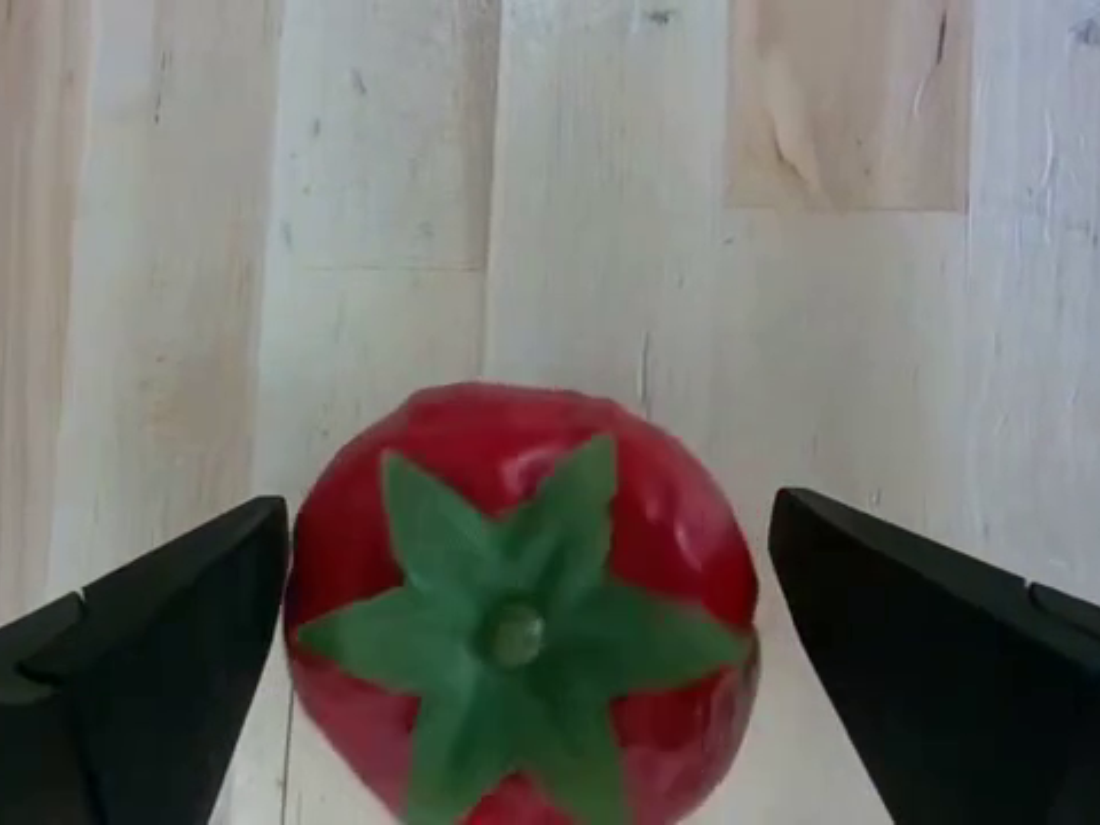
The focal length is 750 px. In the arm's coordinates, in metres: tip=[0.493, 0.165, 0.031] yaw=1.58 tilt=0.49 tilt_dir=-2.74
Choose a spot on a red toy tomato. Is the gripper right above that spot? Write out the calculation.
Red toy tomato: pixel (516, 608)
Going straight down, the gripper lands at: (550, 533)
Gap right in the picture ≈ -0.001 m
Gap up in the picture ≈ -0.007 m
Picture right, in the arm's axes = (cos(yaw), sin(yaw)) = (cos(1.58), sin(1.58)) = (-0.009, 1.000)
Picture up, in the arm's axes = (-sin(yaw), cos(yaw)) = (-1.000, -0.009)
Move = gap right × picture right + gap up × picture up = -0.001 × (-0.009, 1.000) + (-0.007) × (-1.000, -0.009) = (0.007, -0.001) m
New position = tip + move = (0.493, 0.165) + (0.007, -0.001) = (0.500, 0.164) m
Length of the move = √(0.007² + (-0.001)²) = 0.007 m
Lined up (within 0.02 m)? 0.007 < 0.02, so yes
